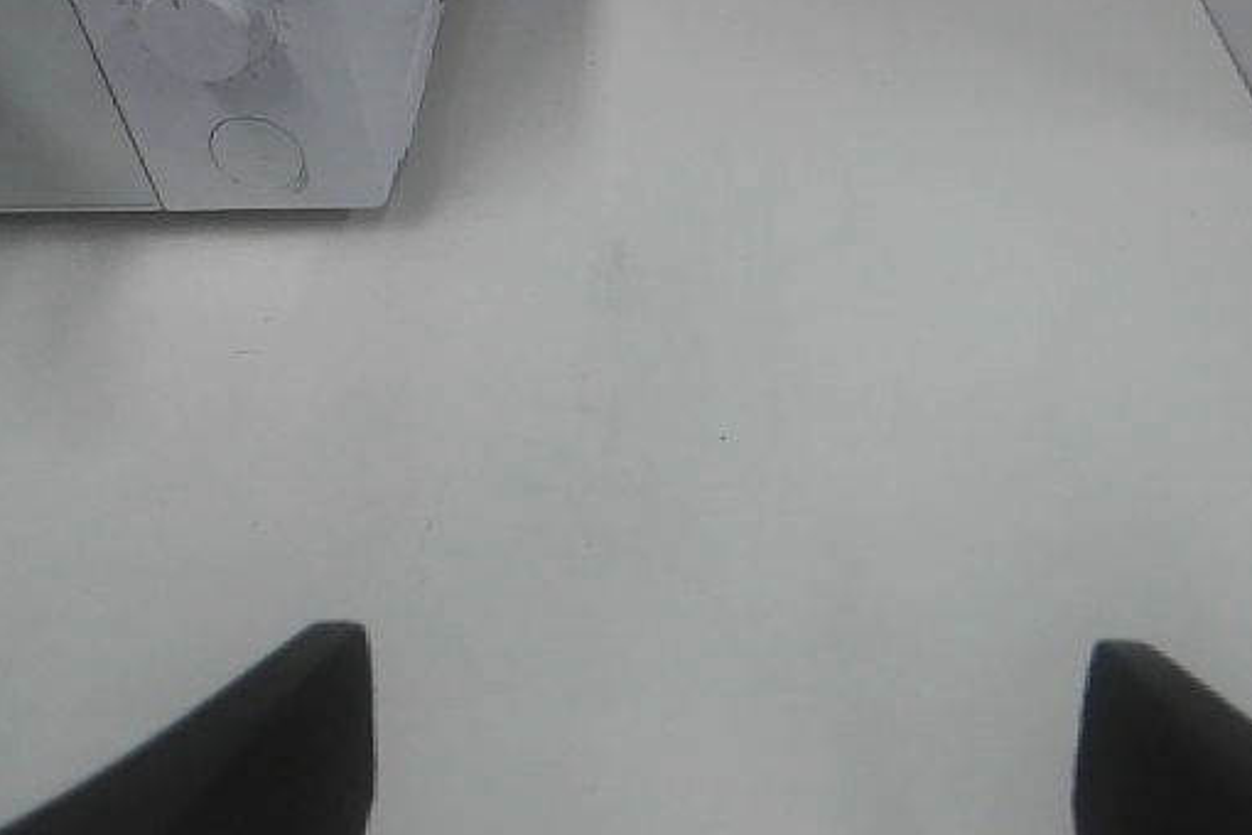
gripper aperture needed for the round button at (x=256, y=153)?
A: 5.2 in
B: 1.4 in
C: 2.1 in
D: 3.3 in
B
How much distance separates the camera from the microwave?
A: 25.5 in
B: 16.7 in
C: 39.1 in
B
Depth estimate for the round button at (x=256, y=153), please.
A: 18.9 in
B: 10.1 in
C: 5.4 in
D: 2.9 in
A
